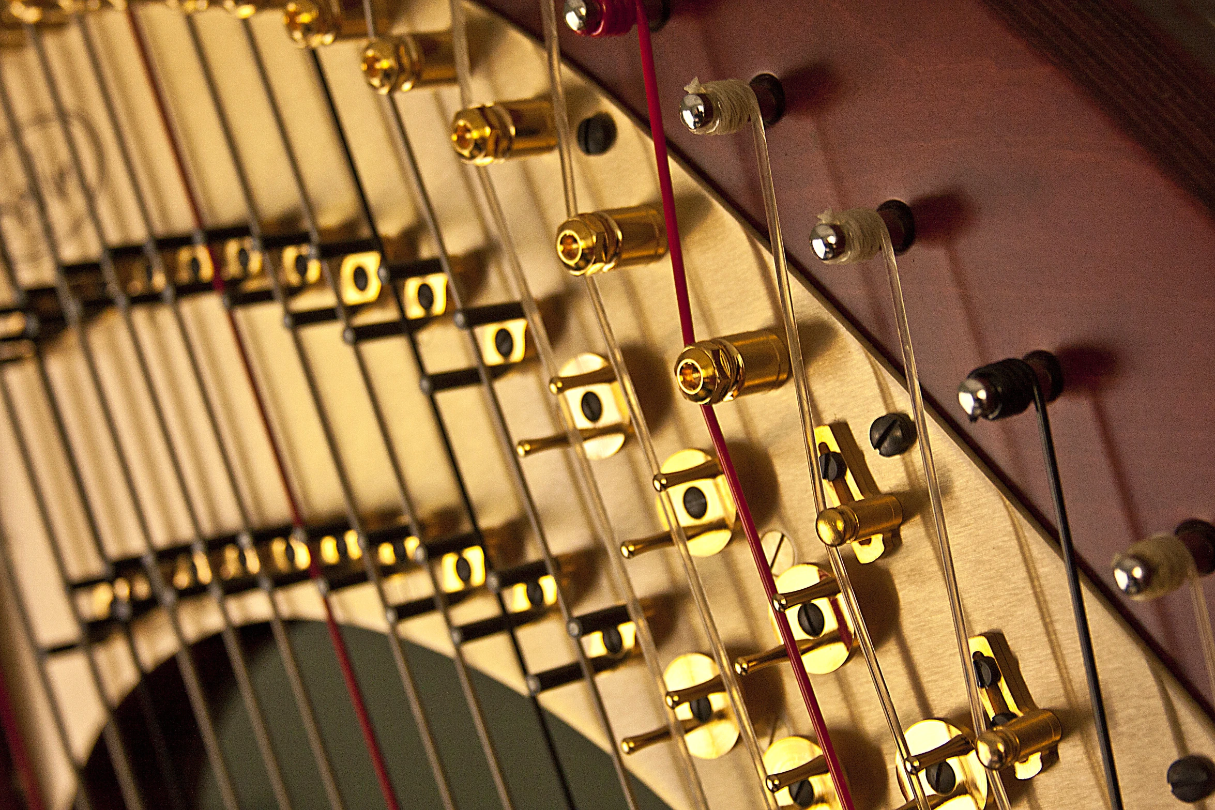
> Any idea how wide the gold cylindrical pin @ x=611, y=239 is?
0.3 inches
> Any idea how wide the gold hardware @ x=1011, y=712 is?
0.4 inches
> Any idea how wide the polished brass fitting @ x=731, y=367 is?
0.3 inches
> How far is the gold hardware @ x=1011, y=712 from where the picture was taken?
A: 9.9 inches
B: 15.4 inches
A
> If you measured straight from the gold hardware @ x=1011, y=712 to the polished brass fitting @ x=731, y=367 with a ruler, what would you get?
A: 1.1 inches
B: 2.4 inches
B
> i need the depth for the polished brass fitting @ x=731, y=367
A: 10.3 inches
B: 14.9 inches
C: 7.1 inches
D: 4.9 inches
A
> Can u tell how long the gold hardware @ x=1011, y=712 is
A: 0.8 inches
B: 0.4 inches
A
